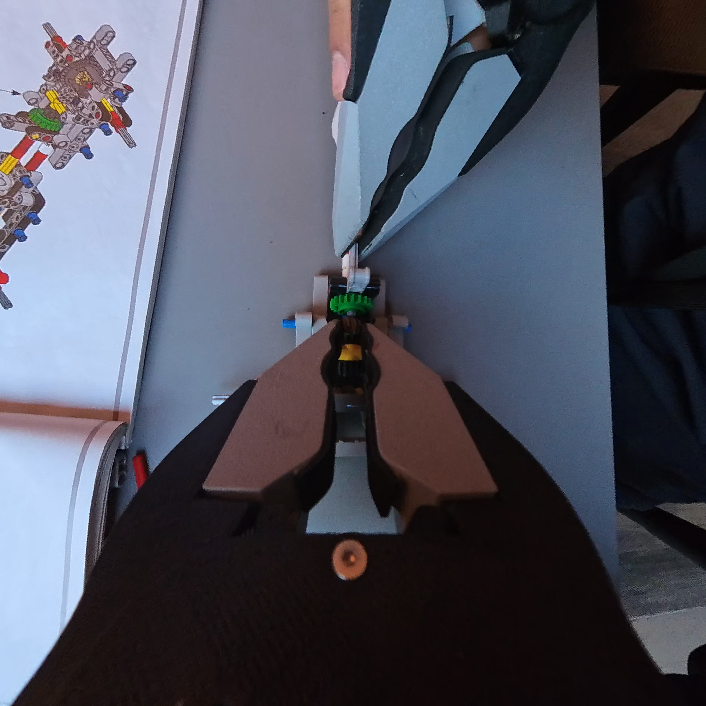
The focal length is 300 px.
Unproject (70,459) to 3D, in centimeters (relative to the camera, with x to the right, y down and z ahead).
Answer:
(-11.9, 4.5, 12.5)

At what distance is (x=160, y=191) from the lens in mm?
155

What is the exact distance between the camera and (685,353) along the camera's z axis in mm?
193

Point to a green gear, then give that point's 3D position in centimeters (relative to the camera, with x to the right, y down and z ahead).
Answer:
(350,303), at (-0.1, -2.4, 14.4)

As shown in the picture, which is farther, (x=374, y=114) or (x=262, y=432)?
(x=374, y=114)

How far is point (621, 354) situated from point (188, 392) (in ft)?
1.003

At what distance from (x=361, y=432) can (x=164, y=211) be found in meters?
0.156

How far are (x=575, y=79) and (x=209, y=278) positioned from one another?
28.9 centimetres

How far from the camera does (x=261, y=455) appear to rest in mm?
72

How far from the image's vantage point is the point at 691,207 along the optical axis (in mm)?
189

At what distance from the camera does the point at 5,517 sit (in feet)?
0.406

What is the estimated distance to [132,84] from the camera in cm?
15.6

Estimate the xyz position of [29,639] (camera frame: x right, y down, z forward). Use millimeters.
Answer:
(-135, 120, 124)

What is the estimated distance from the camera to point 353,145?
12.2cm

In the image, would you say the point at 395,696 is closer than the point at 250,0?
Yes

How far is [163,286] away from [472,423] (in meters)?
0.163

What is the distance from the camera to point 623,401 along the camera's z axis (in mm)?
241

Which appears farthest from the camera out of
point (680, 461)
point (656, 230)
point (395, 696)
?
point (680, 461)
